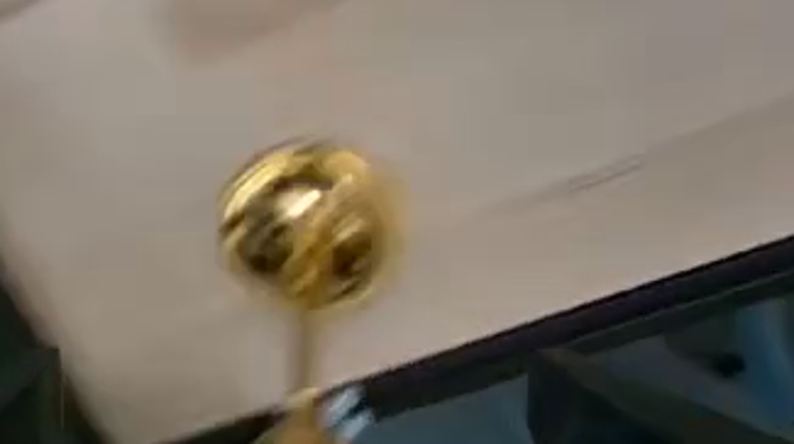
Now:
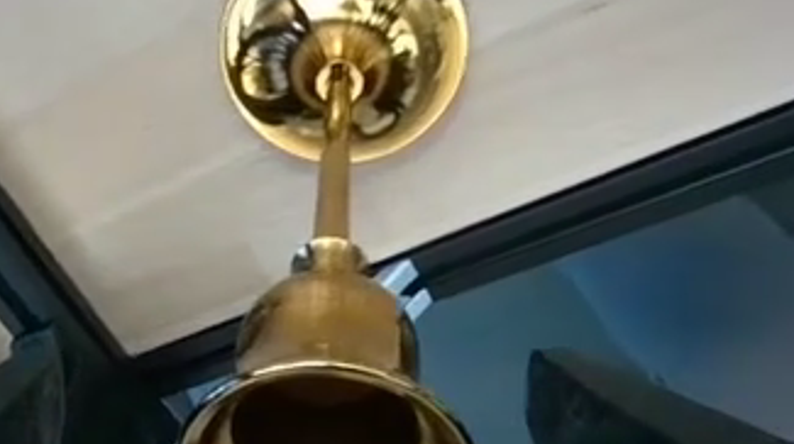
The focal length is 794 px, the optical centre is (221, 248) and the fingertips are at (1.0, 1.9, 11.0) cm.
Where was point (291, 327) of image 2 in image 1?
out of view
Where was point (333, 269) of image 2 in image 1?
[308, 422]
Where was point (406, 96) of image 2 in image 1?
[359, 264]
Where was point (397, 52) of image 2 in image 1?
[353, 234]
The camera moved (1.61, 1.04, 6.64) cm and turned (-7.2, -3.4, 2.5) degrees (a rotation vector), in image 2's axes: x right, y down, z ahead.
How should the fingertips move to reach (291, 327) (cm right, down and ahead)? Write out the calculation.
Match in image 1: out of view, so can't triangulate
Depth by eye ≈ 9.5 cm
Right of the camera = (x - centre x) * depth / focal length = (291 - 221) * 9.5 / 794 = 0.8 cm
Down from the camera = (y - centre y) * depth / focal length = (327 - 248) * 9.5 / 794 = 0.9 cm
From the fingertips = (right, down, depth) - fingertips = (0.8, 0.9, 9.5) - (1.0, 1.9, 11.0) = (-0.2, -1.0, -1.5) cm
Between the fingers? maybe
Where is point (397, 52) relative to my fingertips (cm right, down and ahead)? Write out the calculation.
Match in image 1: (353, 234)
Lens distortion: small
With the camera's turn undone = (353, 234) rotated by (7.2, 3.4, -2.5) degrees = (401, 126)
Parallax in y = 126 - 52 = 74 px
Pixels from centre = 126 - 248 = -122 px
Depth = (focal length * move down - pixels from centre * move ahead) / parallax = (794 * 1.04 - (-122) * 6.64) / 74 = (825.76 - (-810.08)) / 74 = 1635.84 / 74 = 22.1 cm
Right of the camera = (x - centre x) * depth / focal length = (397 - 221) * 22.1 / 794 = 4.9 cm
Down from the camera = (y - centre y) * depth / focal length = (52 - 248) * 22.1 / 794 = -5.5 cm
From the fingertips = (right, down, depth) - fingertips = (4.9, -5.5, 22.1) - (1.0, 1.9, 11.0) = (3.9, -7.4, 11.1) cm
Between the fingers? no
